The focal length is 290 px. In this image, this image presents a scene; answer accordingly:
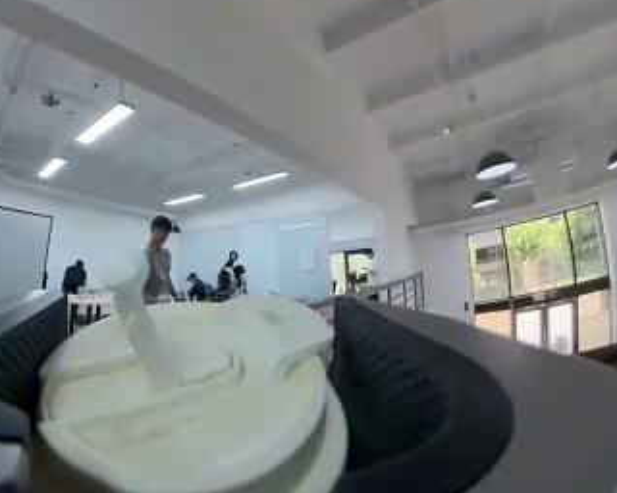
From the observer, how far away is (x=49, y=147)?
144.10 inches

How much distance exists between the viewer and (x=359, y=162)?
3612 mm

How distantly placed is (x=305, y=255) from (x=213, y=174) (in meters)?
2.51

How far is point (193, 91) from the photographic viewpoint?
4.166 ft

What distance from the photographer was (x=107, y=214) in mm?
5042

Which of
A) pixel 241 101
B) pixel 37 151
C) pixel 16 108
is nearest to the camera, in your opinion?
pixel 241 101

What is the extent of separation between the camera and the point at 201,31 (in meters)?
1.26

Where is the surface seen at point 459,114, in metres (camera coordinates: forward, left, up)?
(4.740, -2.707, 2.036)

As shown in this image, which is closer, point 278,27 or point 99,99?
point 278,27

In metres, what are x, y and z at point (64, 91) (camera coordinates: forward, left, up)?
(2.475, 3.071, 1.901)

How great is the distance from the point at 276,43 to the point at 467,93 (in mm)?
3427

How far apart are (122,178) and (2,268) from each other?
4.22 m

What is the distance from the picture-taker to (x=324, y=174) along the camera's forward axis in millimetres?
2955

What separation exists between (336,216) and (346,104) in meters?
2.50

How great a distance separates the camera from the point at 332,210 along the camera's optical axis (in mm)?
5631

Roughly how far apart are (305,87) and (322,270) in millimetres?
3524

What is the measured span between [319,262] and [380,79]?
10.372 feet

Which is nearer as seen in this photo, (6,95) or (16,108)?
(6,95)

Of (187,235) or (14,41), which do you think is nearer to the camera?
(14,41)

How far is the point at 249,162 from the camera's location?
18.187 ft

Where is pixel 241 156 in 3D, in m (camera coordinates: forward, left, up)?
(5.484, 1.256, 1.744)

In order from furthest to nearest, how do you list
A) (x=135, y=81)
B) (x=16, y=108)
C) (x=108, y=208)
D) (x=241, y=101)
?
(x=108, y=208) > (x=16, y=108) > (x=241, y=101) > (x=135, y=81)

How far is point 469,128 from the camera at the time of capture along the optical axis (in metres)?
4.78
